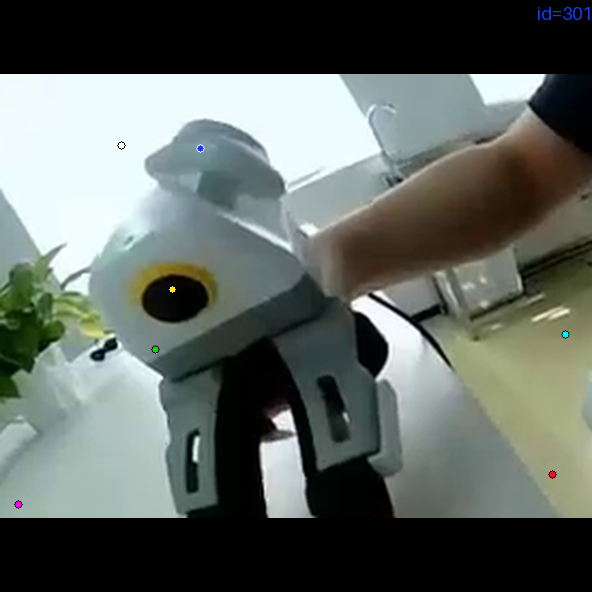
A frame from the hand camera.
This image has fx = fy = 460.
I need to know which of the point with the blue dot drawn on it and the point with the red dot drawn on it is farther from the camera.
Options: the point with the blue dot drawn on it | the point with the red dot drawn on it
the point with the red dot drawn on it
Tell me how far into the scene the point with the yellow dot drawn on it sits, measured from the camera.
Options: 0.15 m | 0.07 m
0.15 m
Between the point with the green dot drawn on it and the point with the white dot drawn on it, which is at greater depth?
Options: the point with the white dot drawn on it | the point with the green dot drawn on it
the point with the white dot drawn on it
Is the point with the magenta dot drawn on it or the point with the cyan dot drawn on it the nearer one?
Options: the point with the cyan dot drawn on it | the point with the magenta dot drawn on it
the point with the magenta dot drawn on it
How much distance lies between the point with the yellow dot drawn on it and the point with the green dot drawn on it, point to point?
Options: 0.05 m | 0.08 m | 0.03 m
0.03 m
